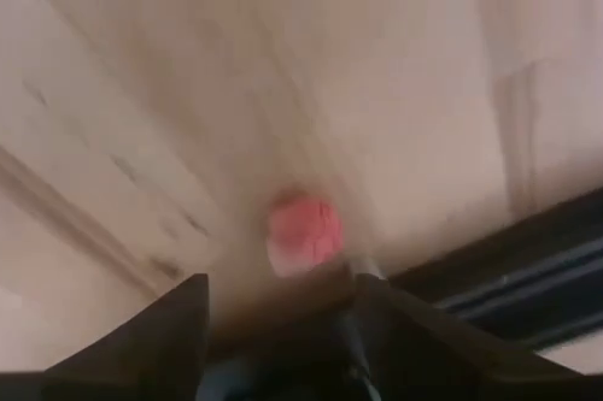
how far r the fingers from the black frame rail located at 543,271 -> My estimate: 12.5cm.
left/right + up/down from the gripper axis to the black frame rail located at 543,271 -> It's 11.3cm to the right and 2.2cm down in the gripper's frame.
